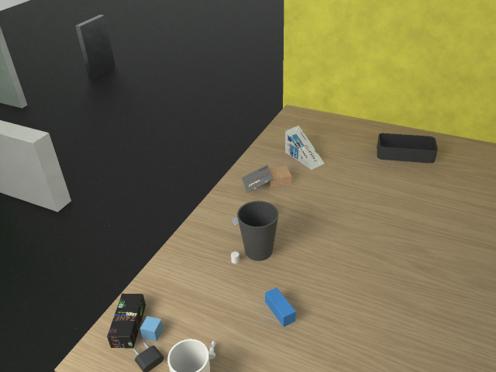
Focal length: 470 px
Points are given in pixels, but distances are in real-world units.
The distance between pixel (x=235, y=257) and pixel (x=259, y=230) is 89mm.
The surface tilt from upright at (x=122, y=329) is 90°.
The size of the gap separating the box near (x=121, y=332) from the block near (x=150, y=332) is 11mm.
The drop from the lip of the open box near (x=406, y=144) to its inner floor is 34mm.
